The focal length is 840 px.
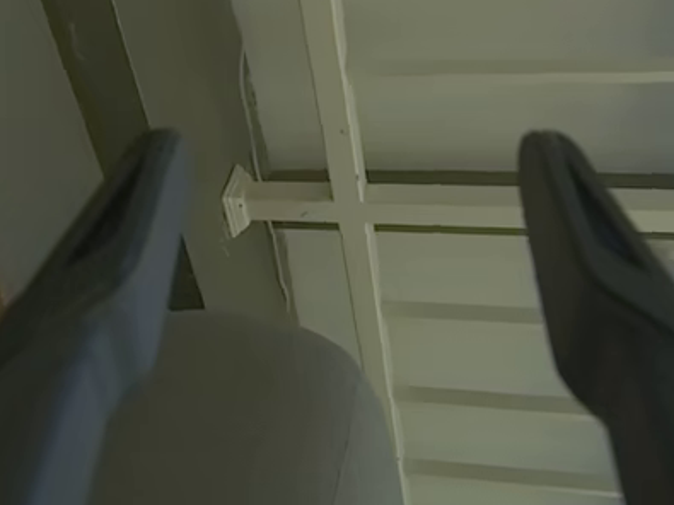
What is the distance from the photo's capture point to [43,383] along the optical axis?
75 mm

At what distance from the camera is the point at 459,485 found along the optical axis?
148.7 cm

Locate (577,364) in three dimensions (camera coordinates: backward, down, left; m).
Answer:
(-0.091, 0.011, -0.025)

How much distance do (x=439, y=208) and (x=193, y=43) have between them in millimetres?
375

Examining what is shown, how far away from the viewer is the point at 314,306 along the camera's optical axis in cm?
146.7

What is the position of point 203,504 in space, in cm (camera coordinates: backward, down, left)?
(-66.8, 18.8, 10.1)

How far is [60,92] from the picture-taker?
83.1cm

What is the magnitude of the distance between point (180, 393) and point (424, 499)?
88.9 centimetres

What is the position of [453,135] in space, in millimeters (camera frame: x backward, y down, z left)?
(-1098, -157, -155)

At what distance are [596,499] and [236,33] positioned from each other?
0.95 metres

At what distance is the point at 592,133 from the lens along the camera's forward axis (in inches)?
41.53

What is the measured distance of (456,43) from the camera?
38.29 inches

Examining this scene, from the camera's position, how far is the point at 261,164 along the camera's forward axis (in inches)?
48.47

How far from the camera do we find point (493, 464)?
1.46m

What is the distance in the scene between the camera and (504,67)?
928 mm
